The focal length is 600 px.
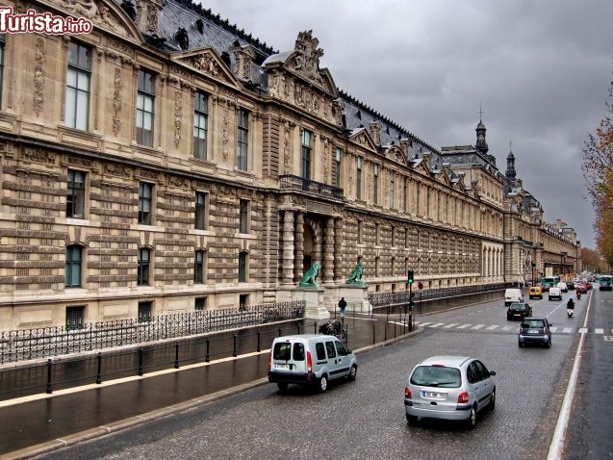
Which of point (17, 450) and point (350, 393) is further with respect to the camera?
point (350, 393)

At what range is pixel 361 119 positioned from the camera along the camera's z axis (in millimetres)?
66698

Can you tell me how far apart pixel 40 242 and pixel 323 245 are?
28.0 metres

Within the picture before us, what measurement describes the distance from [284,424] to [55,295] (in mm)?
15943

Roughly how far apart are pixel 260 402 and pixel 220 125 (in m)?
24.8

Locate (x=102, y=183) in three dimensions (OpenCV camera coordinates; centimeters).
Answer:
(-1027, -235, 3003)

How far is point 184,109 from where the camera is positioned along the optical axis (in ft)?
119

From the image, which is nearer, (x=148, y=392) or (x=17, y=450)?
(x=17, y=450)

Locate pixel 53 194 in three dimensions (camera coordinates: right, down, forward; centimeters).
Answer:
(-1162, -161, 2733)

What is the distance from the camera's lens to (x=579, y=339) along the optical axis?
3631 cm

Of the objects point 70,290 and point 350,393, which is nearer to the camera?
point 350,393

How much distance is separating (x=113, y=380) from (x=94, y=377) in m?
0.72

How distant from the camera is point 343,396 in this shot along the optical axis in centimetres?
1934

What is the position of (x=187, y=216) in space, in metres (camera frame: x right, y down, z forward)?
(-7.21, -0.84, 36.11)

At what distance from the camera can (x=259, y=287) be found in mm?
43003

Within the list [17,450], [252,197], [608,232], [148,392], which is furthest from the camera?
[608,232]

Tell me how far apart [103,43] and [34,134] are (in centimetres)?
667

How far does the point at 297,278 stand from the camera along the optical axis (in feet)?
153

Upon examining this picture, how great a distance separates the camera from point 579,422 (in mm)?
16307

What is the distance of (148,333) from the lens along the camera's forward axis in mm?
29086

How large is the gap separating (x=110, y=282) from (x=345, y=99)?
132 feet

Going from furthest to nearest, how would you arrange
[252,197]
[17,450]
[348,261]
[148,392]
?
1. [348,261]
2. [252,197]
3. [148,392]
4. [17,450]

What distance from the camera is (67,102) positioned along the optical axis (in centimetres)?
2873
